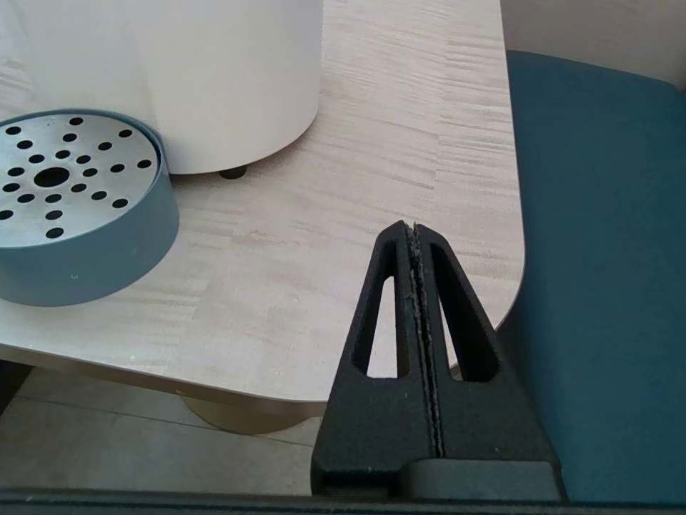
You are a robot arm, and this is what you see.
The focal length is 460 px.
Looking through the camera, the surface at [324, 189] is about 33.9 centimetres away.
Of the surface at [336, 118] and the surface at [278, 62], the shallower in depth is the surface at [278, 62].
When the surface at [486, 103] and the surface at [588, 231] are compared by distance to the camera, the closer is the surface at [486, 103].
From the surface at [486, 103] to the surface at [278, 62] it is 22.4 centimetres.
The surface at [579, 314] is at a depth of 63.1 centimetres.
The camera sees the surface at [530, 172] at a depth of 83.1 centimetres.
